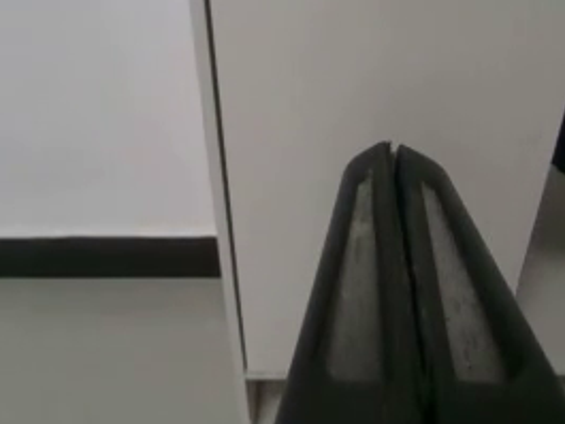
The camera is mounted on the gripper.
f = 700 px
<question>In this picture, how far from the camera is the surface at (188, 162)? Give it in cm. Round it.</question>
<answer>The camera is 80 cm from the surface at (188, 162).</answer>
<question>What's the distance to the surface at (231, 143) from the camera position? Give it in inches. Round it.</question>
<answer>Looks like 18 in.</answer>
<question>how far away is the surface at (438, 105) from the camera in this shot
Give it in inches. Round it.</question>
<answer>Close to 17 in.</answer>
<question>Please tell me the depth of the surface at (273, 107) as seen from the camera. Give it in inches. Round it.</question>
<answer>Roughly 17 in.</answer>
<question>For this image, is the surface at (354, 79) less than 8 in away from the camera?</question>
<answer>no</answer>
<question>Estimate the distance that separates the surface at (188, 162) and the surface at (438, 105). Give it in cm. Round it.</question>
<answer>Close to 41 cm.</answer>
